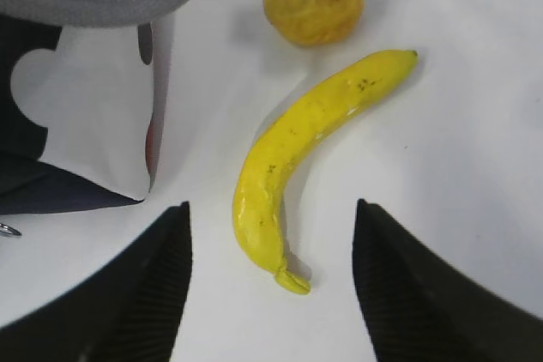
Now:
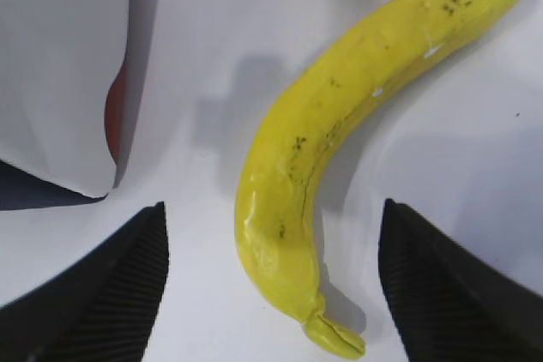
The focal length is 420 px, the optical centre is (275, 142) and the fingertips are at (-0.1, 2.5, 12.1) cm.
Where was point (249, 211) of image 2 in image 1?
[241, 209]
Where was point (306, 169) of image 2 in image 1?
[275, 184]
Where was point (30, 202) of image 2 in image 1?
[94, 204]
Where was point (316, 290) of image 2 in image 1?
[282, 255]
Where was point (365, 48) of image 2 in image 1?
[311, 110]
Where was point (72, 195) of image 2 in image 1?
[122, 199]
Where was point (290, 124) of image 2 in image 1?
[265, 157]
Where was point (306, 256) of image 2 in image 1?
[276, 235]
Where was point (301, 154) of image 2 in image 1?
[272, 175]
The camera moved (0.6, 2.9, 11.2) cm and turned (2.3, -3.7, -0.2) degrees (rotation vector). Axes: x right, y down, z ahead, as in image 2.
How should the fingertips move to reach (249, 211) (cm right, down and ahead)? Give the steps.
Match in image 1: (241, 209)
Lens distortion: small
Corrected for the turn = (241, 209) rotated by (-2.3, 3.7, 0.2) degrees = (268, 226)
Shift in x = 268 - 249 = 19 px
Pixels from centre = 268 - 275 = -7 px
Depth = (focal length · move right - pixels from centre · move ahead) / shift = (420 · 0.6 - (-7) · 11.2) / 19 = (252 - (-78.4)) / 19 = 330.4 / 19 = 17.4 cm
Right of the camera = (x - centre x) · depth / focal length = (249 - 275) · 17.4 / 420 = -1.1 cm
Down from the camera = (y - centre y) · depth / focal length = (211 - 142) · 17.4 / 420 = 2.9 cm
From the fingertips = (right, down, depth) - fingertips = (-1.1, 2.9, 17.4) - (-0.1, 2.5, 12.1) = (-1.0, 0.4, 5.3) cm
Between the fingers? no
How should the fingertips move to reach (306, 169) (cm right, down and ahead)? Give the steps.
Match in image 1: (275, 184)
Lens distortion: small
Corrected for the turn = (275, 184) rotated by (-2.3, 3.7, 0.2) degrees = (302, 201)
Shift in y = 201 - 169 = 32 px
Pixels from centre = 201 - 142 = 59 px
Depth = (focal length · move down - pixels from centre · move ahead) / shift = (420 · 2.9 - 59 · 11.2) / 32 = (1218 - 660.8) / 32 = 557.2 / 32 = 17.4 cm
Right of the camera = (x - centre x) · depth / focal length = (306 - 275) · 17.4 / 420 = 1.3 cm
Down from the camera = (y - centre y) · depth / focal length = (169 - 142) · 17.4 / 420 = 1.1 cm
From the fingertips = (right, down, depth) - fingertips = (1.3, 1.1, 17.4) - (-0.1, 2.5, 12.1) = (1.4, -1.4, 5.3) cm
Between the fingers? no
